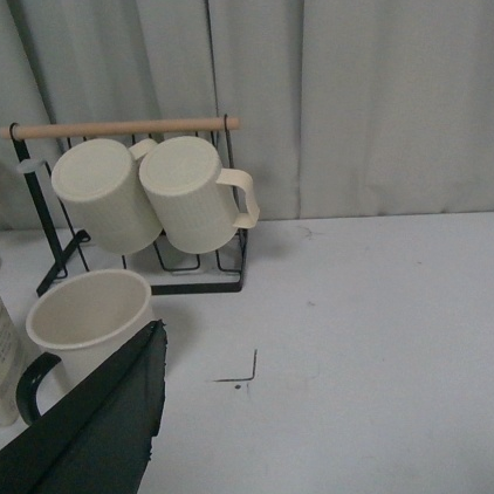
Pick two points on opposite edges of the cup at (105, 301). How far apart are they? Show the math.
Physical size: about 9.3 cm
Edge pixels: (47, 350), (137, 275)
Size in pixels = sqrt((137 - 47)^2 + (350 - 275)^2) = 117 px
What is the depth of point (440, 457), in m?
0.351
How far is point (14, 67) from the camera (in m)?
0.503
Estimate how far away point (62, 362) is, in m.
0.346
